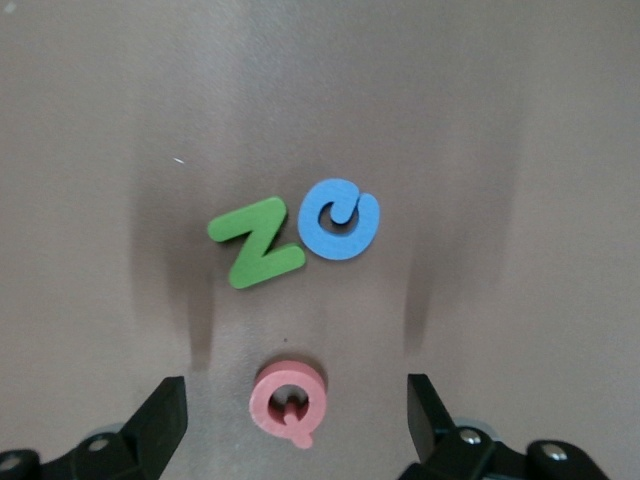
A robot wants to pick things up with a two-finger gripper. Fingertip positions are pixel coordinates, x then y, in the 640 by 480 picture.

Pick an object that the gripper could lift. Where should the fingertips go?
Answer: [[278, 164], [314, 288]]

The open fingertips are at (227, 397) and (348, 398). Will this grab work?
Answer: Yes

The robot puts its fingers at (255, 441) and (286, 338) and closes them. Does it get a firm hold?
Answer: Yes

